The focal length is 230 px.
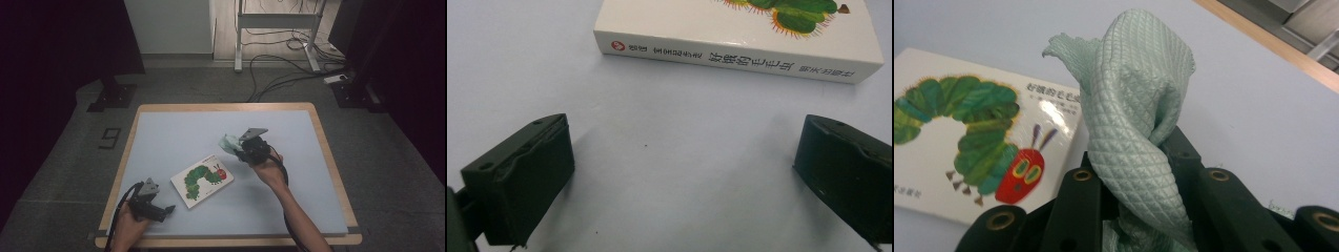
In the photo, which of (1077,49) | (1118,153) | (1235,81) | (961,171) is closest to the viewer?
(1118,153)

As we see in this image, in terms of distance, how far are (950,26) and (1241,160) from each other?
0.338 metres

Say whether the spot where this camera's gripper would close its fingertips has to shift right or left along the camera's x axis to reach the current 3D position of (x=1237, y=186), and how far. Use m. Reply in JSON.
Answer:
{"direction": "right", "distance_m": 0.026}

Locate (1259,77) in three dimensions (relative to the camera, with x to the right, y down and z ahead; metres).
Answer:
(0.163, -0.054, 0.256)

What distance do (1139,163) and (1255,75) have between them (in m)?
0.251

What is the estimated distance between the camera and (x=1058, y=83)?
0.229 m

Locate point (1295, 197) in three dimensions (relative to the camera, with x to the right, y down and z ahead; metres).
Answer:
(0.150, 0.060, 0.189)

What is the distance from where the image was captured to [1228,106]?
232 millimetres

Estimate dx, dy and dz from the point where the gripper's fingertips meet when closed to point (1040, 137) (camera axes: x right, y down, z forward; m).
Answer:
(-0.070, 0.003, 0.073)

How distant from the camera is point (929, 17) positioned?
0.859 feet

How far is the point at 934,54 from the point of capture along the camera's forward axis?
0.704 feet

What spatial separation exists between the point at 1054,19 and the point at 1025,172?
0.197 m

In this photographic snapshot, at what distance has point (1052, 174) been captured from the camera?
172mm

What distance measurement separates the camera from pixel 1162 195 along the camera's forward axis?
0.221ft

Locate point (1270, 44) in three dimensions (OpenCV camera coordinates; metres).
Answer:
(0.216, -0.114, 0.317)

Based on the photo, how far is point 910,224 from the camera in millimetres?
157

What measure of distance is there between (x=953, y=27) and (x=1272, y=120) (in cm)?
35.9

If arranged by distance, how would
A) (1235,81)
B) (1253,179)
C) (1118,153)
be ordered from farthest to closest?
(1235,81), (1253,179), (1118,153)

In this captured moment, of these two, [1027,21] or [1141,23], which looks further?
[1027,21]

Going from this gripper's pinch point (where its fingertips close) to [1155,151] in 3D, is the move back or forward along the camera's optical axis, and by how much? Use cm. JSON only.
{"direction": "back", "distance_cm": 4.2}

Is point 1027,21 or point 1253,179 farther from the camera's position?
point 1027,21

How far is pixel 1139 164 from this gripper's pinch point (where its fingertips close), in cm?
4.5

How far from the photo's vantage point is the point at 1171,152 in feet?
0.255

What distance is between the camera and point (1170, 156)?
77 millimetres

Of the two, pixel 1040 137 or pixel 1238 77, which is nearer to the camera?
pixel 1040 137

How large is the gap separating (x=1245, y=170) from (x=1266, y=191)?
0.023 metres

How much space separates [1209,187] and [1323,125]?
24.8cm
